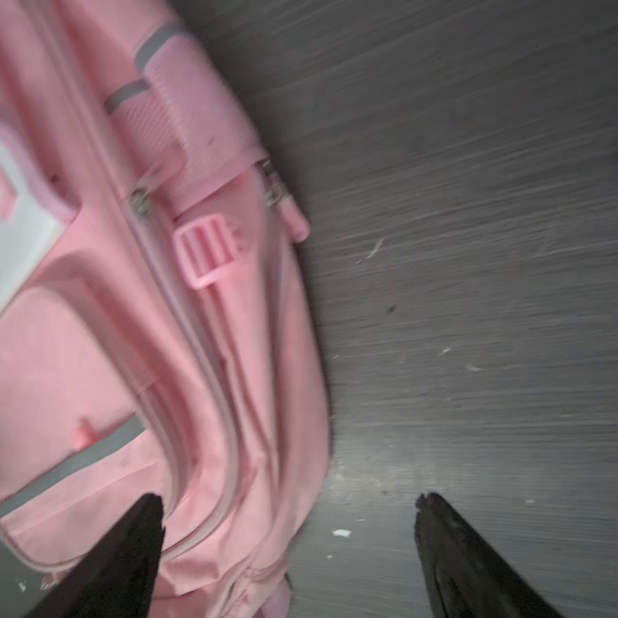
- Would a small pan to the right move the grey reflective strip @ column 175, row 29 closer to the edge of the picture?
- yes
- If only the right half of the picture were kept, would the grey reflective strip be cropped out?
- yes
